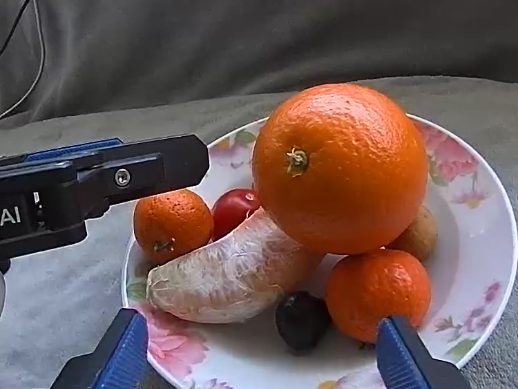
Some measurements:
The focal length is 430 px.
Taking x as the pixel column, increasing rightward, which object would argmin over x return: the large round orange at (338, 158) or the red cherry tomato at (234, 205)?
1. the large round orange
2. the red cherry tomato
2
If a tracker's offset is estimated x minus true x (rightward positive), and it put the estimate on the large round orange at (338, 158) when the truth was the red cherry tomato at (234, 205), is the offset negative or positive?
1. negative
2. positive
2
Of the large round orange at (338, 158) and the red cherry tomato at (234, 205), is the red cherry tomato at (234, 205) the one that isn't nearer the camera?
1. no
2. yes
2
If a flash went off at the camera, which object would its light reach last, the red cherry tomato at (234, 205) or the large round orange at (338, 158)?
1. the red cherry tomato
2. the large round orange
1
